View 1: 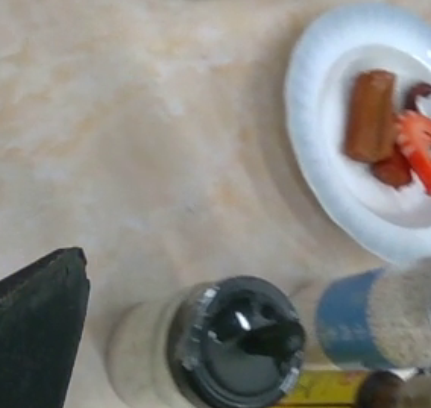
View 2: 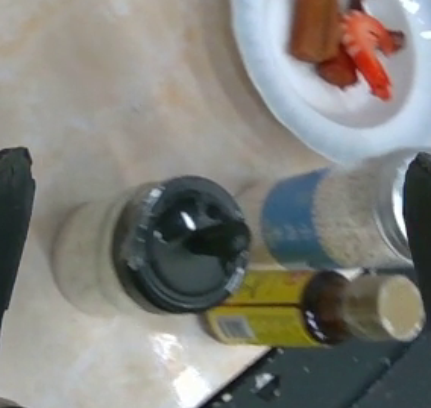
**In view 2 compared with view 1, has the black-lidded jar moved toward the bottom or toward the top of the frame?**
toward the top

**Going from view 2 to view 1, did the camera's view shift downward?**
no

